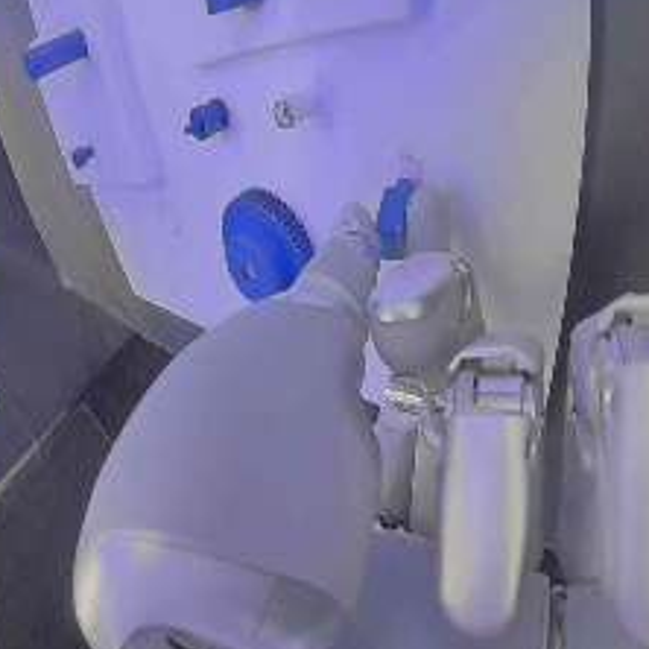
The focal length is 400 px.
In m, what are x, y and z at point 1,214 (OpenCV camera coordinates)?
(-0.893, -0.229, 0.874)

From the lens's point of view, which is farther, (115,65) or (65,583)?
(65,583)

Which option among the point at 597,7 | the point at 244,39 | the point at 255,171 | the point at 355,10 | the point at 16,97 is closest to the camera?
the point at 597,7

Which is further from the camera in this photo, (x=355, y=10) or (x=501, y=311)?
(x=501, y=311)

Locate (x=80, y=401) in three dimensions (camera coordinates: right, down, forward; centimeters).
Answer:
(-80.2, 21.0, 116.5)

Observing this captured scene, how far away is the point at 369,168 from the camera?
0.148 m

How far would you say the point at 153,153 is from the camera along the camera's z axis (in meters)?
0.227

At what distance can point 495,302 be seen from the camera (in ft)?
0.478

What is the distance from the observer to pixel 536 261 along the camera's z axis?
0.126m

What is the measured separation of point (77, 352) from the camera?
3.897ft

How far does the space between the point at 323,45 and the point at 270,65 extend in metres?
0.028

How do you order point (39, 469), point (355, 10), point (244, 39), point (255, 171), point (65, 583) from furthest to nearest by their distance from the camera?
1. point (39, 469)
2. point (65, 583)
3. point (255, 171)
4. point (244, 39)
5. point (355, 10)

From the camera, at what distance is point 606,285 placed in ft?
0.388

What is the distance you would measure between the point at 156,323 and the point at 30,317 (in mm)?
933

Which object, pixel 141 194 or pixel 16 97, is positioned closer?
pixel 141 194

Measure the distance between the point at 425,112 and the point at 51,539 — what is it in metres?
1.078

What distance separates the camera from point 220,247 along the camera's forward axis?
24.5 cm

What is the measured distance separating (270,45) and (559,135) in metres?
0.105

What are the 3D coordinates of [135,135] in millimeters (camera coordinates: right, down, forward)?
(-116, -91, 218)

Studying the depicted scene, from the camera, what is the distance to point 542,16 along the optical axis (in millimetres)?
85

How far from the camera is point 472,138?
11.7 cm

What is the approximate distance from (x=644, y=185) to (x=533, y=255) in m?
0.043

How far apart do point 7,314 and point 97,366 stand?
0.375m
